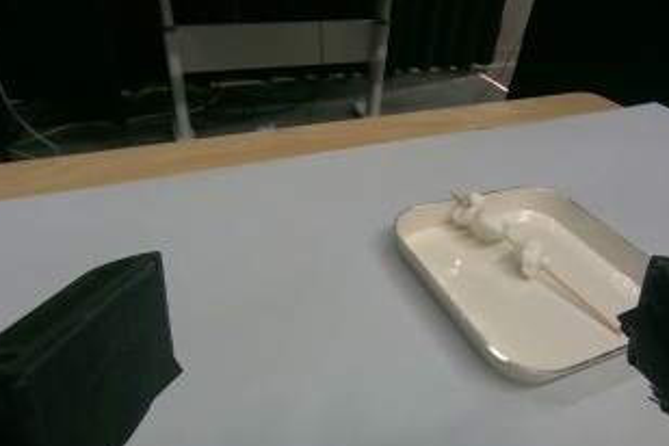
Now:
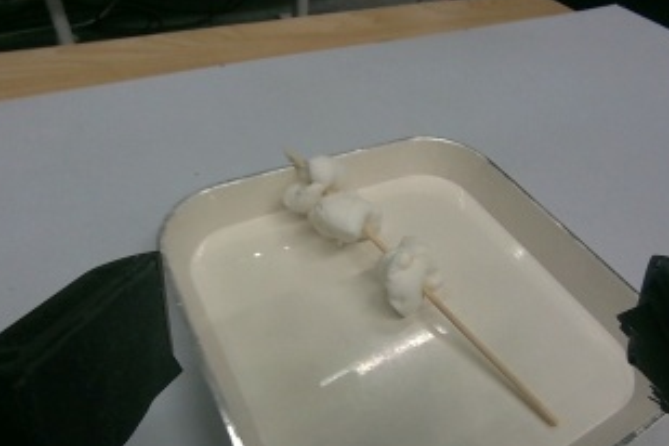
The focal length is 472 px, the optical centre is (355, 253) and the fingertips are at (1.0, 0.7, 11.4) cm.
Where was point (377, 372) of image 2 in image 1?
[517, 304]
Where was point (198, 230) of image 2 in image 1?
[411, 229]
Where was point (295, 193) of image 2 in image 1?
[460, 213]
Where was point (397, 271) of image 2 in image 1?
[527, 251]
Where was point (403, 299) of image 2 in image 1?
[530, 267]
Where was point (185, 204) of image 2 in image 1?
[405, 214]
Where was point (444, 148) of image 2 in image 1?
[541, 194]
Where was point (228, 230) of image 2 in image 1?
[422, 232]
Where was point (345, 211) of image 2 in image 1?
[493, 221]
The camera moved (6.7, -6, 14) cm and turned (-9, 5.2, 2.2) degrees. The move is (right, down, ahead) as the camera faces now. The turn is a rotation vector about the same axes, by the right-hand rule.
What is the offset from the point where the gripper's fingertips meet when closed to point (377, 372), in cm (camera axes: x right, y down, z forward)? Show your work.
Match in image 1: (517, 304)
Lens distortion: small
With the camera's turn undone = (517, 304) rotated by (9, -5.2, -2.2) degrees = (470, 224)
Shift in y = 224 - 372 = -148 px
Pixels from centre = 224 - 253 = -29 px
Depth = (focal length * move down - pixels from centre * move ahead) / shift = (472 * (-6) - (-29) * 14) / (-148) = (-2832 - (-406)) / (-148) = -2426 / (-148) = 16.4 cm
Right of the camera = (x - centre x) * depth / focal length = (377 - 355) * 16.4 / 472 = 0.8 cm
Down from the camera = (y - centre y) * depth / focal length = (372 - 253) * 16.4 / 472 = 4.1 cm
From the fingertips = (right, down, depth) - fingertips = (0.8, 4.1, 16.4) - (1.0, 0.7, 11.4) = (-0.2, 3.4, 5.0) cm
If I closed now, would that point be between the fingertips? no
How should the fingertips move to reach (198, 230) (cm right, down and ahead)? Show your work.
Match in image 1: (411, 229)
Lens distortion: small
With the camera's turn undone = (411, 229) rotated by (9, -5.2, -2.2) degrees = (366, 152)
Shift in x = 366 - 198 = 168 px
Pixels from centre = 366 - 355 = 11 px
Depth = (focal length * move right - pixels from centre * move ahead) / shift = (472 * 6.7 - 11 * 14) / 168 = (3162.4 - 154) / 168 = 3008.4 / 168 = 17.9 cm
Right of the camera = (x - centre x) * depth / focal length = (198 - 355) * 17.9 / 472 = -6.0 cm
Down from the camera = (y - centre y) * depth / focal length = (230 - 253) * 17.9 / 472 = -0.9 cm
From the fingertips = (right, down, depth) - fingertips = (-6.0, -0.9, 17.9) - (1.0, 0.7, 11.4) = (-7.0, -1.6, 6.5) cm
If I closed now, would that point be between the fingertips? no
